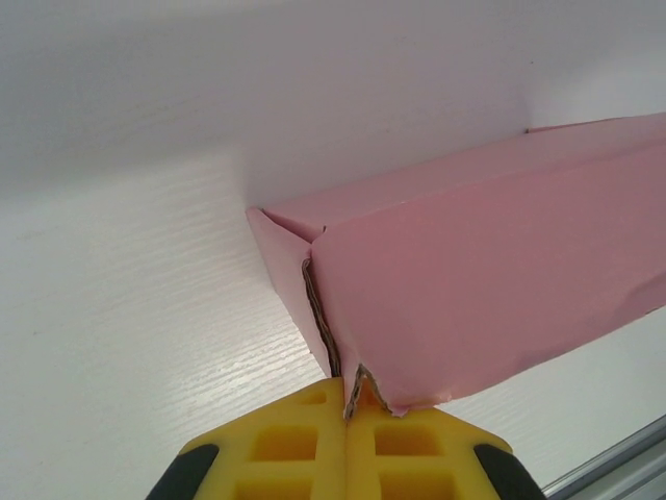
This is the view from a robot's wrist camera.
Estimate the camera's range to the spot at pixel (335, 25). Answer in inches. ~6.7 inches.
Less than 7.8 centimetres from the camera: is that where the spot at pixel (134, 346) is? No.
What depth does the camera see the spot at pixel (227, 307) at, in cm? ~18.0 centimetres.
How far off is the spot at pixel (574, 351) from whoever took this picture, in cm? ~25.5 centimetres.
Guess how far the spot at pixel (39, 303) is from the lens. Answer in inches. ~6.2 inches.
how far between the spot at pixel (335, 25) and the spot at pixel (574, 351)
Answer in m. ~0.235 metres.
